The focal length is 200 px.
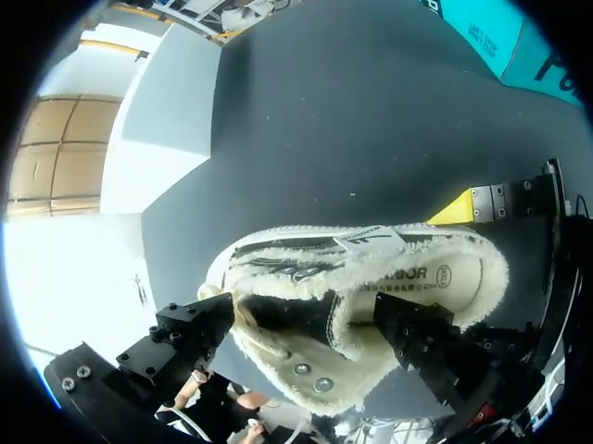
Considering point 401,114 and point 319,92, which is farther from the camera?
point 319,92

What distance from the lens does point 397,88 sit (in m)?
0.165

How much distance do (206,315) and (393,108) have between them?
23.9 cm

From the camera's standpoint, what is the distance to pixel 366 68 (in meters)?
0.186

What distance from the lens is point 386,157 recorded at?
171 millimetres

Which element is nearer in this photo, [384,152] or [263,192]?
[384,152]

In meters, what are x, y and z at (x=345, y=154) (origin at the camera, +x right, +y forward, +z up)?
(0.052, 0.195, 0.070)

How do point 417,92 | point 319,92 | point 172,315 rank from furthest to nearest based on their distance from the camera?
point 319,92 > point 417,92 > point 172,315

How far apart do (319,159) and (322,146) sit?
0.054ft

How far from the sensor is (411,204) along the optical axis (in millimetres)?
155

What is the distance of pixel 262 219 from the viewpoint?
0.244 m

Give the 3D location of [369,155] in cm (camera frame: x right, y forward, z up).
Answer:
(7.4, 18.1, 6.6)

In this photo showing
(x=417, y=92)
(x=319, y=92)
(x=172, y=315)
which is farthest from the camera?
(x=319, y=92)

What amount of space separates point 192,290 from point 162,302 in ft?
0.692

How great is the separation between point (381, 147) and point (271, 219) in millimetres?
149

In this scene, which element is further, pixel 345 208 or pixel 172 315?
pixel 345 208

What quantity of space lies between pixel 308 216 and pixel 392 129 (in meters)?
0.131

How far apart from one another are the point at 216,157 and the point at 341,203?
239 millimetres

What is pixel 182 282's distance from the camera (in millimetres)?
342

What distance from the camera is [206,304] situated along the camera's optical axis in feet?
0.270

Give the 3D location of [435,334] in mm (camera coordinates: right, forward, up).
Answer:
(53, 52, -44)

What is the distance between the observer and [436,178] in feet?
0.468

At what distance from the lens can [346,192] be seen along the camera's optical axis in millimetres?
190
